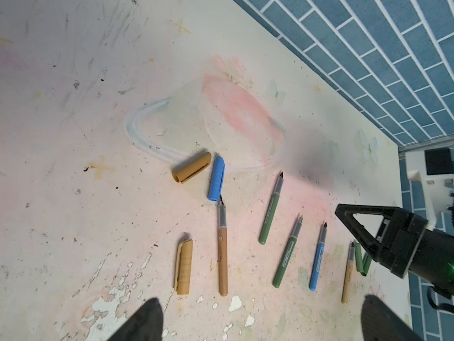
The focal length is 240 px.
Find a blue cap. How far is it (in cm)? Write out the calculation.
Location: (218, 167)
Edges: (213, 200), (221, 157)
Size in pixels = sqrt((221 - 213)**2 + (200 - 157)**2) = 44 px
True size ~ 5.7 cm
Depth = focal length * true size / size in pixels = 240 * 5.7 / 44 = 31.1 cm
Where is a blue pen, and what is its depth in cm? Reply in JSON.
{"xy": [323, 234], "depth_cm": 46.1}
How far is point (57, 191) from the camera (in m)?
0.221
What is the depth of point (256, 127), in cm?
40.2
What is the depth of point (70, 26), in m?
0.251
